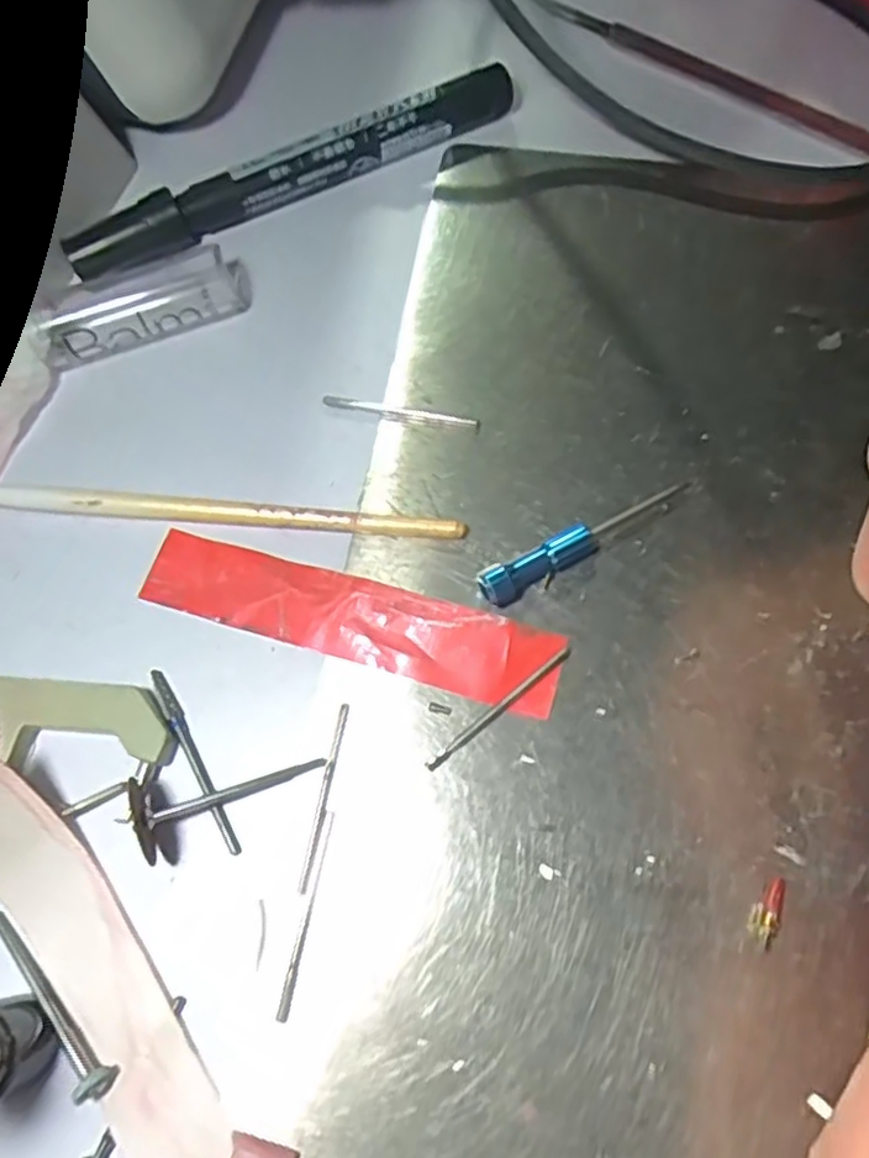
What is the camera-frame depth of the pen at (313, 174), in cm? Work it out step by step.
Edge pixels: (67, 258), (512, 90)
Real size parallel to the image plane ≈ 14.7 cm
Apparent size = √((512 − 67)² + (258 − 90)²) = 476 px
Focal length ≈ 780 px
Distance from the camera = focal length × real size / apparent size = 780 × 14.7 / 476 = 24.1 cm
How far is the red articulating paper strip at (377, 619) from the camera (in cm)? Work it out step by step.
Edge pixels: (157, 554), (535, 672)
Real size parallel to the image plane ≈ 10.0 cm
Apparent size = √((535 − 157)² + (672 − 554)²) = 396 px
Distance from the camera = focal length × real size / apparent size = 780 × 10.0 / 396 = 19.7 cm
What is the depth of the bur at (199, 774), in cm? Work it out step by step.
Edge pixels: (153, 670), (240, 853)
Real size parallel to the image plane ≈ 4.9 cm
Apparent size = √((240 − 153)² + (853 − 670)²) = 203 px
Distance from the camera = focal length × real size / apparent size = 780 × 4.9 / 203 = 18.8 cm
